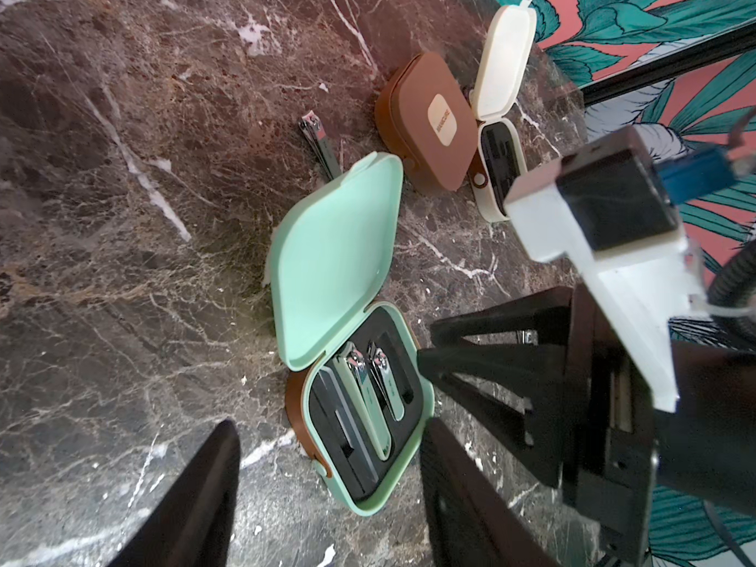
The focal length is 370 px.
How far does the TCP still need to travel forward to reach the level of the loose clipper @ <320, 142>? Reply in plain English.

Looks like 208 mm.

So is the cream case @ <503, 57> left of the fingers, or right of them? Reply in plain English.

Easy: right.

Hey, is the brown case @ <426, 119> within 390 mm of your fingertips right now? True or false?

true

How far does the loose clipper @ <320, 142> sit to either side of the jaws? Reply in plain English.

Close to 4 mm to the left.

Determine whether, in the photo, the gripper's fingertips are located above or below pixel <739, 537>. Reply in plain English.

In the photo, the gripper's fingertips are above pixel <739, 537>.

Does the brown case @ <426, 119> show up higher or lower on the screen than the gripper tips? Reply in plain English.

The brown case @ <426, 119> is higher in the shot.

